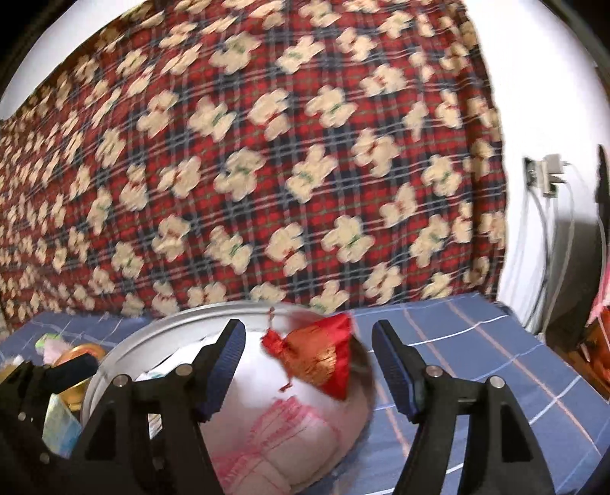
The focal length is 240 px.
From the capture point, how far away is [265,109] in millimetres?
289

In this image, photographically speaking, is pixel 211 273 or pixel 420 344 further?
pixel 211 273

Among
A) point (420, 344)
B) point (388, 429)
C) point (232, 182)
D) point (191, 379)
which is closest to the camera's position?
point (191, 379)

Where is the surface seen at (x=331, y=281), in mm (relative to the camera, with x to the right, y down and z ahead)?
(39, 32, 378)

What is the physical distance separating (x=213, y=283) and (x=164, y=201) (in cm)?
15.8

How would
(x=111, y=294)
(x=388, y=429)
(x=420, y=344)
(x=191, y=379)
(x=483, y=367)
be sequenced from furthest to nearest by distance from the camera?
(x=111, y=294) > (x=420, y=344) > (x=483, y=367) > (x=388, y=429) > (x=191, y=379)

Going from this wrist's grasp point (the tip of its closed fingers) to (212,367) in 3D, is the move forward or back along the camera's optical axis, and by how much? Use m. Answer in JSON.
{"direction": "back", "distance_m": 0.052}

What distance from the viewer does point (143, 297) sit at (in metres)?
0.359

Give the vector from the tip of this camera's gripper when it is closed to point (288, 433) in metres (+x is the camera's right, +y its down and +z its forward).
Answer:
(-0.014, 0.081, 0.000)

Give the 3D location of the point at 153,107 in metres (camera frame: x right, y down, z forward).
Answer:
(-0.246, -0.247, 0.251)

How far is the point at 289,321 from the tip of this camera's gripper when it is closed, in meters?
0.166

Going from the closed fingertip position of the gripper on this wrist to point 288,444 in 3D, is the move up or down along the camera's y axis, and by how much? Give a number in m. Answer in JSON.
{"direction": "down", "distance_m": 0.085}

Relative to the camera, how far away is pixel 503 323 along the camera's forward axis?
0.268 m

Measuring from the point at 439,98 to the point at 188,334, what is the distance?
1.848 ft

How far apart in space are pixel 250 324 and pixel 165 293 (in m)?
0.187

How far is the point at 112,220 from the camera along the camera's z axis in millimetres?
301

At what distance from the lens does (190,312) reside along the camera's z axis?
0.280m

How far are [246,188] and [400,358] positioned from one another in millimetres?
311

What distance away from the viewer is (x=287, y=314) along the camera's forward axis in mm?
290

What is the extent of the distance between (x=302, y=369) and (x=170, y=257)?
279 mm

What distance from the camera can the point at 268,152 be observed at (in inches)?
12.31

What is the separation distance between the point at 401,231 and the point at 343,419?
11.41 inches

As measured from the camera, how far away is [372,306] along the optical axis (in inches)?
15.41

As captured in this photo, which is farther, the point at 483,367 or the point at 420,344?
the point at 420,344

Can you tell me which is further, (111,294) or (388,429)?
(111,294)

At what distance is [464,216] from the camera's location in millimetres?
356

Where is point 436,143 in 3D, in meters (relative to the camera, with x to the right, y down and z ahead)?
(0.221, -0.205, 0.321)
